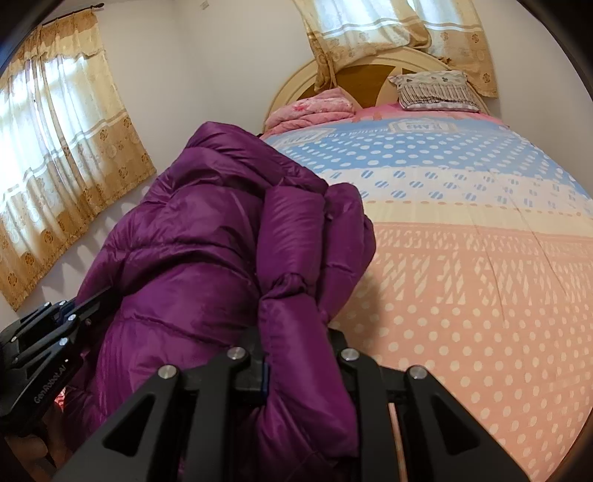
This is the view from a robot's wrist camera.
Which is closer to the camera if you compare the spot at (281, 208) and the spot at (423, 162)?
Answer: spot at (281, 208)
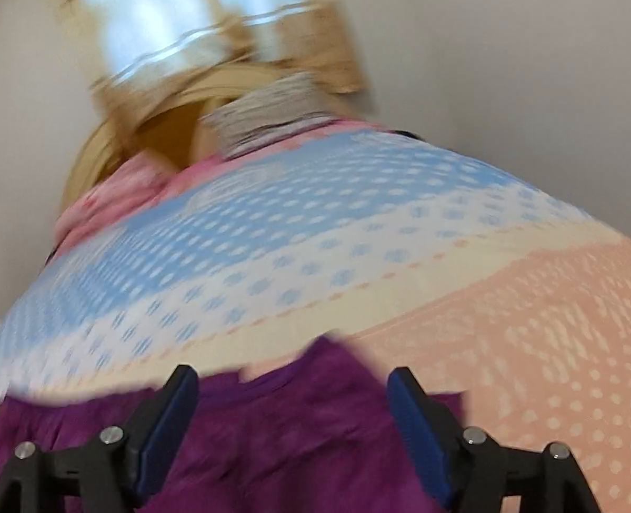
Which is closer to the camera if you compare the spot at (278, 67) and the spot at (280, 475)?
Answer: spot at (280, 475)
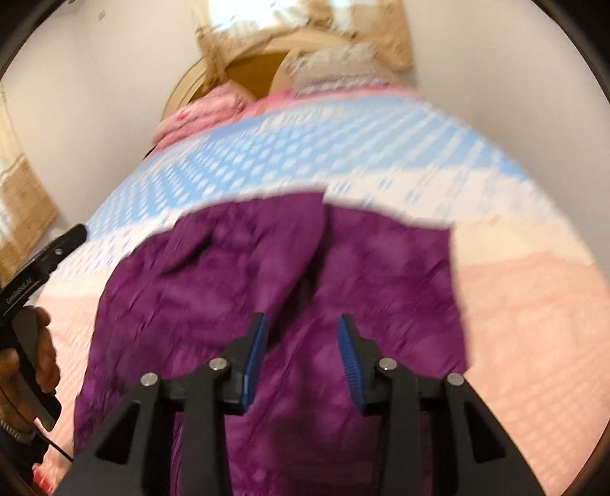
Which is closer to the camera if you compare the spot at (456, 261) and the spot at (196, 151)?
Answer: spot at (456, 261)
